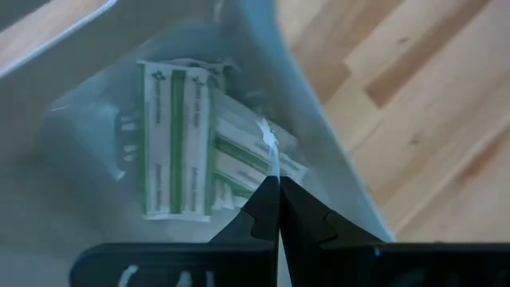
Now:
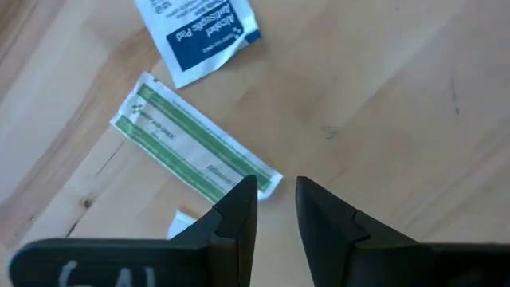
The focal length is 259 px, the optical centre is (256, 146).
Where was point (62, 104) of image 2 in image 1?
out of view
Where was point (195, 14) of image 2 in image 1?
out of view
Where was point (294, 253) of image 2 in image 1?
out of view
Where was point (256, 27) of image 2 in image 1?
out of view
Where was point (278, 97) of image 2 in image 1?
out of view
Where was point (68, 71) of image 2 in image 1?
out of view
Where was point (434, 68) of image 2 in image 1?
out of view
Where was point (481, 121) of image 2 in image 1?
out of view
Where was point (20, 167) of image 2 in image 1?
out of view
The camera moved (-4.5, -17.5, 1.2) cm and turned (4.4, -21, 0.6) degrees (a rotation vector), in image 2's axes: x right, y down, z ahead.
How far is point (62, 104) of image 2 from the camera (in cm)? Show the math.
In image 1: out of view, so can't triangulate
Estimated depth: about 14.2 cm
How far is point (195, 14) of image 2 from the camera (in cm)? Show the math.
In image 1: out of view, so can't triangulate
Estimated depth: about 12.4 cm
